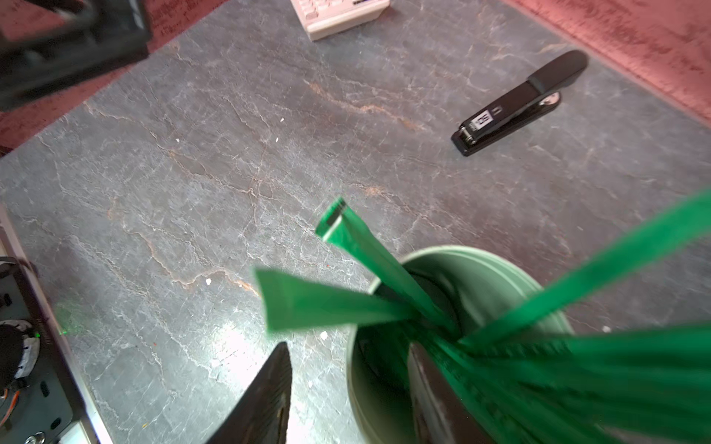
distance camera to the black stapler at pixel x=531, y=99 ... 10.8 inches.
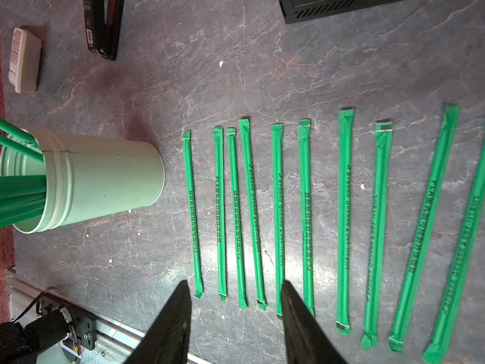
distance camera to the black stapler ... 13.4 inches.
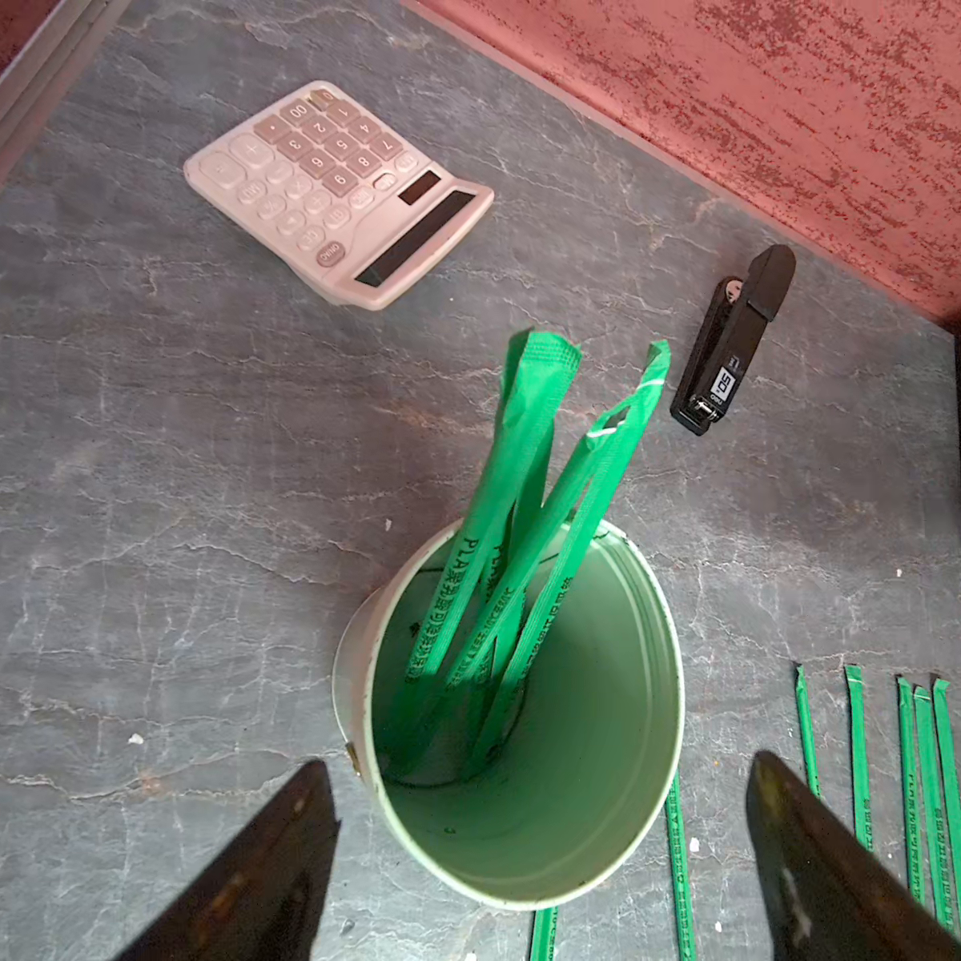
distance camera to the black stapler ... 16.0 inches.
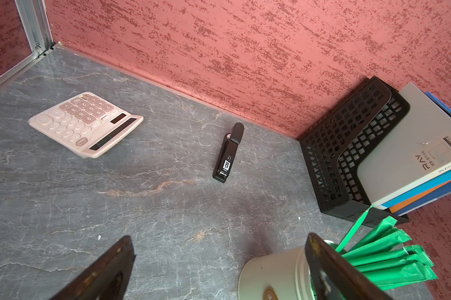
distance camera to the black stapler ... 16.6 inches.
